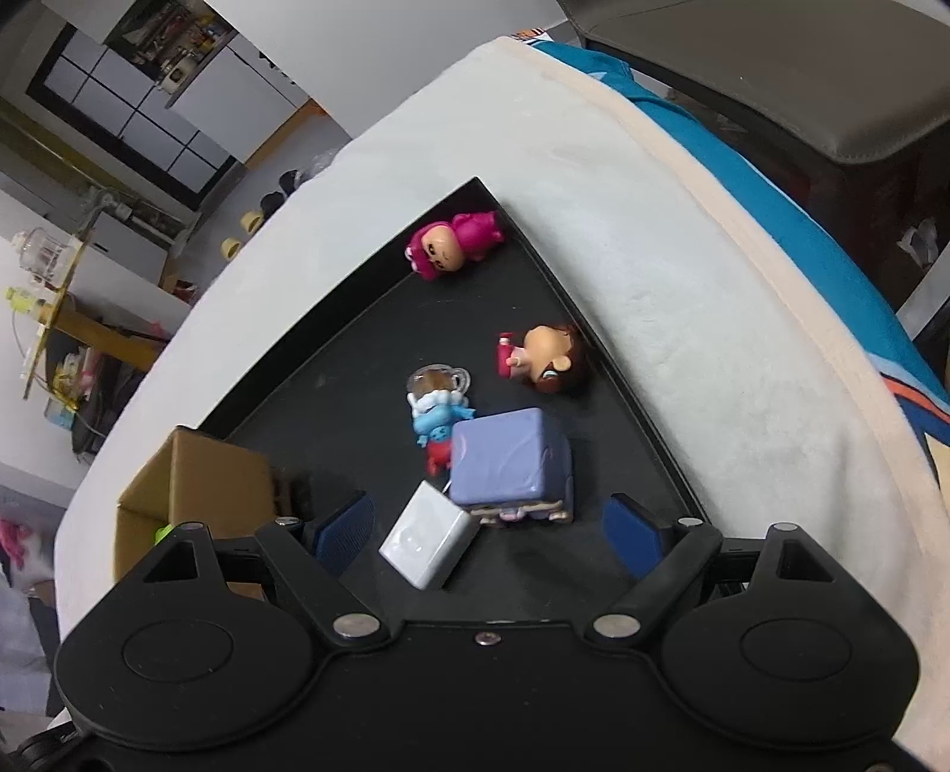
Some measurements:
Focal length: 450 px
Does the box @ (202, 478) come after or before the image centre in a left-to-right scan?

Before

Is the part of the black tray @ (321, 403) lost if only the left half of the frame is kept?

No

